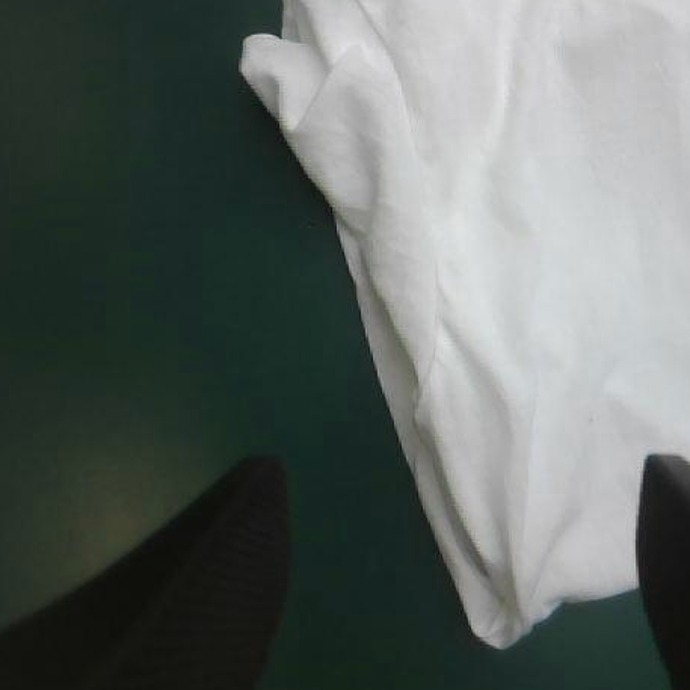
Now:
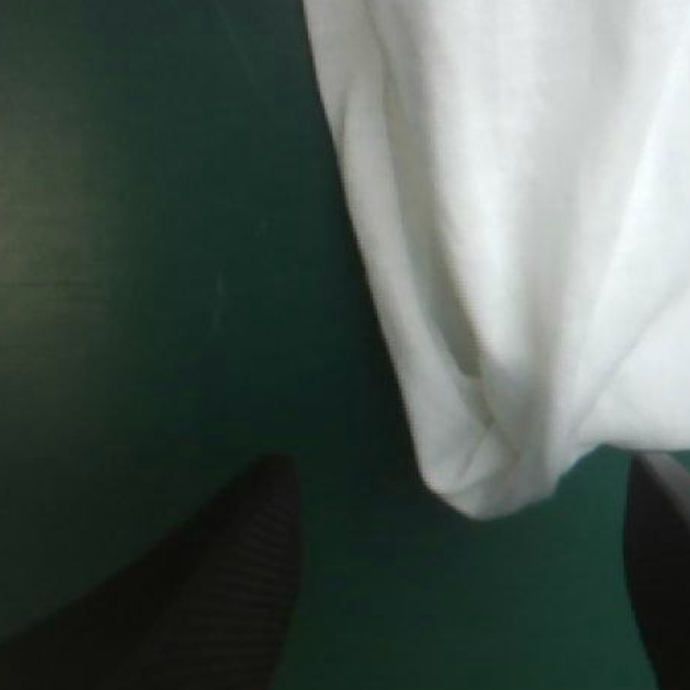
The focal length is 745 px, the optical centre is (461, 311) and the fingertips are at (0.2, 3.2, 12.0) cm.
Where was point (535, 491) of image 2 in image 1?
[522, 628]
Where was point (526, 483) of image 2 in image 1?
[518, 625]
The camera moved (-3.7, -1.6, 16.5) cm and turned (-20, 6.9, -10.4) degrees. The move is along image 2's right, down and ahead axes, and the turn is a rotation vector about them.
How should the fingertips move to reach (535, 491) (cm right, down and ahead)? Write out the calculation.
Match in image 1: (522, 628)
Lens distortion: small
With the camera's turn undone = (522, 628) rotated by (20, -6.9, 10.4) degrees = (399, 349)
Shift in y = 349 - 491 = -142 px
Pixels from centre = 349 - 311 = 38 px
Depth = (focal length * move down - pixels from centre * move ahead) / shift = (745 * (-1.6) - 38 * 16.5) / (-142) = (-1192 - 627) / (-142) = -1819 / (-142) = 12.8 cm
Right of the camera = (x - centre x) * depth / focal length = (535 - 461) * 12.8 / 745 = 1.3 cm
Down from the camera = (y - centre y) * depth / focal length = (491 - 311) * 12.8 / 745 = 3.1 cm
Offset = (right, down, depth) - fingertips = (1.3, 3.1, 12.8) - (0.2, 3.2, 12.0) = (1.1, -0.1, 0.8) cm
If I closed now, would that point be between the fingertips? maybe
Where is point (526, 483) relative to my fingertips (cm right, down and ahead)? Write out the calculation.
Match in image 1: (518, 625)
Lens distortion: small
With the camera's turn undone = (518, 625) rotated by (20, -6.9, 10.4) degrees = (396, 346)
Shift in y = 346 - 483 = -137 px
Pixels from centre = 346 - 311 = 35 px
Depth = (focal length * move down - pixels from centre * move ahead) / shift = (745 * (-1.6) - 35 * 16.5) / (-137) = (-1192 - 577.5) / (-137) = -1769.5 / (-137) = 12.9 cm
Right of the camera = (x - centre x) * depth / focal length = (526 - 461) * 12.9 / 745 = 1.1 cm
Down from the camera = (y - centre y) * depth / focal length = (483 - 311) * 12.9 / 745 = 3.0 cm
Offset = (right, down, depth) - fingertips = (1.1, 3.0, 12.9) - (0.2, 3.2, 12.0) = (0.9, -0.2, 0.9) cm
If I closed now, would that point be between the fingertips? maybe
